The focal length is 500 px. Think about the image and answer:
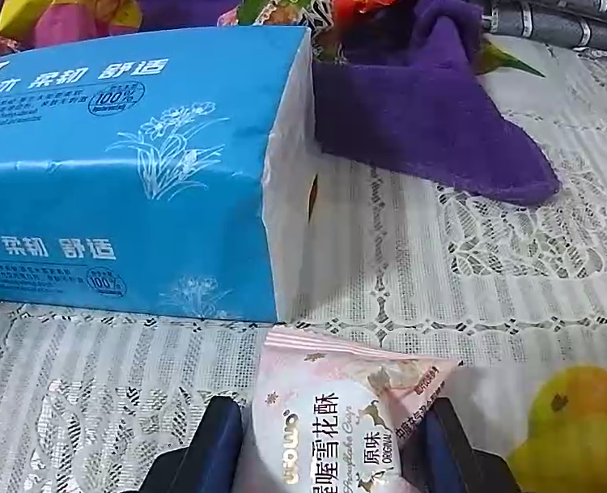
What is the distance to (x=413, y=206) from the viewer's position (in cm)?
17.8

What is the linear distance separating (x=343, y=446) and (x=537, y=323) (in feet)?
0.257

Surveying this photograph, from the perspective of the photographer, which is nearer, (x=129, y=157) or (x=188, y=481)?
(x=188, y=481)

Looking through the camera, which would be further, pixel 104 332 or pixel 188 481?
pixel 104 332

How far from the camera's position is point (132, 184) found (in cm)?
11.5

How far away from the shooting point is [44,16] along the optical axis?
23.3 cm

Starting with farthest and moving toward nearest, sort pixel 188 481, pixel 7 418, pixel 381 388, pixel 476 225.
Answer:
pixel 476 225
pixel 7 418
pixel 381 388
pixel 188 481

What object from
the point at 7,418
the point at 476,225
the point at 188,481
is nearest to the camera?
the point at 188,481

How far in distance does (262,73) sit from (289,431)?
0.309ft

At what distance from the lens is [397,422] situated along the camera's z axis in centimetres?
10.3

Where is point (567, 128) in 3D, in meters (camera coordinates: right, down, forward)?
(0.127, -0.060, 0.215)

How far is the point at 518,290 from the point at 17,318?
0.551 ft

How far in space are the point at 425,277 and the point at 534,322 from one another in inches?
1.49

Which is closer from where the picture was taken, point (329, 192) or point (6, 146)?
point (6, 146)

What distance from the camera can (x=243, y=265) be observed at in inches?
5.07

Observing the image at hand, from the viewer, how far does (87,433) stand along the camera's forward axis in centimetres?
12.3

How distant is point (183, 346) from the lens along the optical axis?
0.142 meters

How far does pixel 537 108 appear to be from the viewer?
0.745 ft

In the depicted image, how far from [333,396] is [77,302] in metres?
0.093

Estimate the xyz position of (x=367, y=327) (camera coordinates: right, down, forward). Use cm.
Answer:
(1.8, 2.3, 14.4)

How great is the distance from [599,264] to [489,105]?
0.072 metres

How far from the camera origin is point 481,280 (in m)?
0.153

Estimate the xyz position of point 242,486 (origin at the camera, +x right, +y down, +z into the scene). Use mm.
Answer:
(-13, 50, 96)
